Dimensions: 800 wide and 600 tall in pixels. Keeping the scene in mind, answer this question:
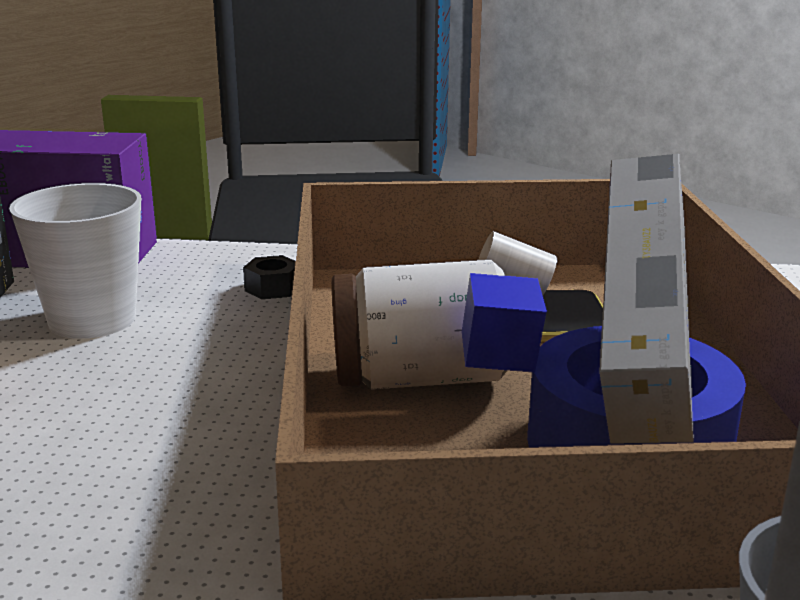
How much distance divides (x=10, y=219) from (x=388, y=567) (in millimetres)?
506

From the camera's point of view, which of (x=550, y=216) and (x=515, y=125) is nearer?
(x=550, y=216)

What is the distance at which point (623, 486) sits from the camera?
0.425 meters

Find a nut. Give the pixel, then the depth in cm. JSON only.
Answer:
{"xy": [269, 277], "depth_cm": 74.4}

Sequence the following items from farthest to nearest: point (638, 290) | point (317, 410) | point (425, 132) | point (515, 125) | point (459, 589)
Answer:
1. point (515, 125)
2. point (425, 132)
3. point (317, 410)
4. point (638, 290)
5. point (459, 589)

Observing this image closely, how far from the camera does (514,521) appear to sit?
1.406 ft

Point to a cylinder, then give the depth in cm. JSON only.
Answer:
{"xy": [519, 259], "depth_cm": 70.4}

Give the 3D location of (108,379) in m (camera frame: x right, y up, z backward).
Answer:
(-0.188, -0.051, -0.632)

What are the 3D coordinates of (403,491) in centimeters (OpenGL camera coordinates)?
(0.2, -8.2, -41.9)

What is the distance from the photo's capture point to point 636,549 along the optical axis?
439 millimetres

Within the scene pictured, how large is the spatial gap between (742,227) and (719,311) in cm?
253.5

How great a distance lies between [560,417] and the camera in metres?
0.512

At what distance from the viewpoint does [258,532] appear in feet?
1.598

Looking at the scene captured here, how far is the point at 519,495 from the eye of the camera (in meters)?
0.423

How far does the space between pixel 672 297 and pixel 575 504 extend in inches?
4.59

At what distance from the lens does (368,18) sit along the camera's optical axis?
6.057 ft

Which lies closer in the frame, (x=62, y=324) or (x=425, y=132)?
(x=62, y=324)

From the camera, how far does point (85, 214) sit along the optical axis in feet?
2.363

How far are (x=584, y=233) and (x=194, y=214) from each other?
6.480 feet
